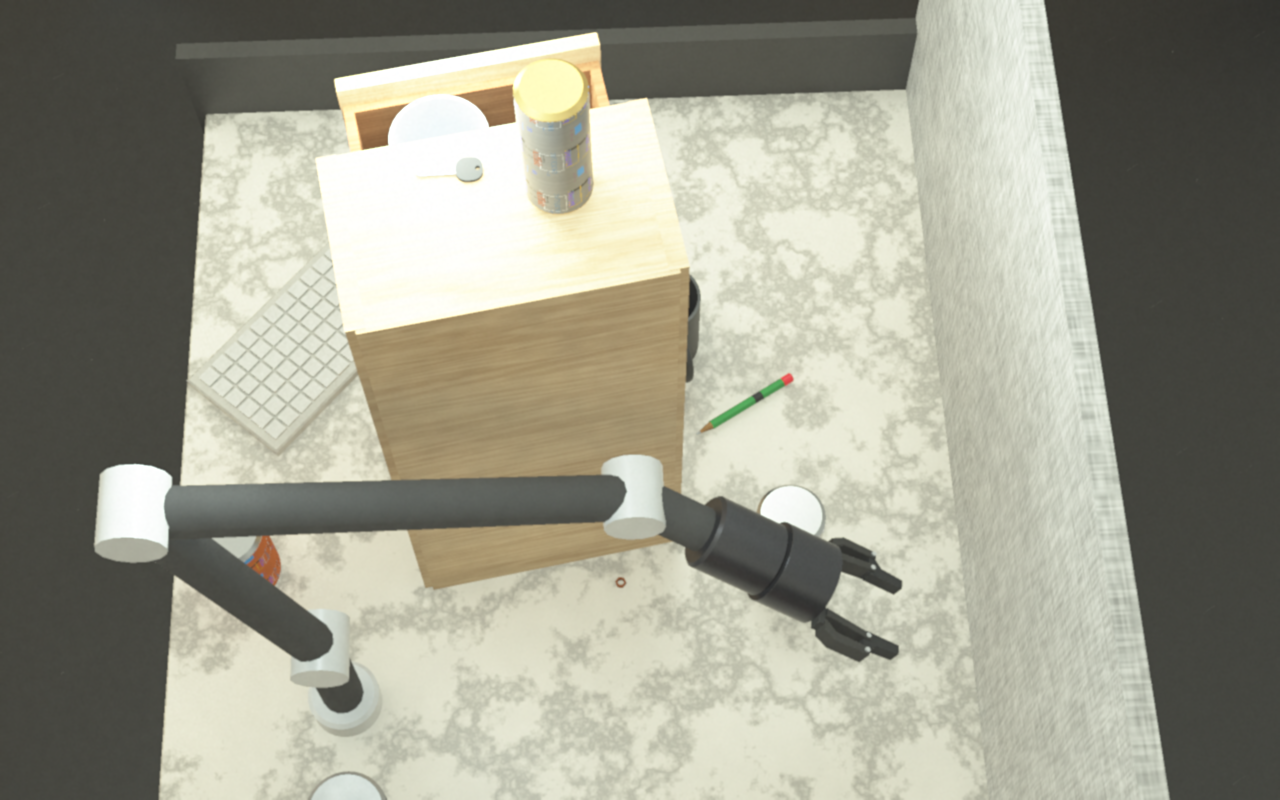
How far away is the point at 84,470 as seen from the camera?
8.967 feet

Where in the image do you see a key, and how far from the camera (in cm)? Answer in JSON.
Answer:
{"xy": [460, 170], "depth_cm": 146.7}

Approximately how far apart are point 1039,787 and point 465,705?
1.868 feet

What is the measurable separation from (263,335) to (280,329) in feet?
0.062

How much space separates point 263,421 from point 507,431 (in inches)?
17.81

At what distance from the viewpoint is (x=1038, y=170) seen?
1512 millimetres

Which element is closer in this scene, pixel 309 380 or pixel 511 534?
pixel 511 534

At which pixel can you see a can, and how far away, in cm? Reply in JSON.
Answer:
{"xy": [554, 135], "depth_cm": 135.0}

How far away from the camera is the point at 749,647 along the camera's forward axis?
1886 millimetres

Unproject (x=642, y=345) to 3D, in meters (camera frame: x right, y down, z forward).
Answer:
(0.002, -0.043, 1.526)

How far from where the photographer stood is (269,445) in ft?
6.455

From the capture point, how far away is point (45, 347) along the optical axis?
2818 mm

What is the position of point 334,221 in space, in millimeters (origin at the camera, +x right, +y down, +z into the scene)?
(-231, -135, 1451)

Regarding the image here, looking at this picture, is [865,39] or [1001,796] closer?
[1001,796]

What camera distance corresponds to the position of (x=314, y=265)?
6.736 ft

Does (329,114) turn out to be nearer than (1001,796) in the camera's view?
No

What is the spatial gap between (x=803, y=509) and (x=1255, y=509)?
1.133m

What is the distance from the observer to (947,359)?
1.959 meters

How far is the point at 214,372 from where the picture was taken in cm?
199.9
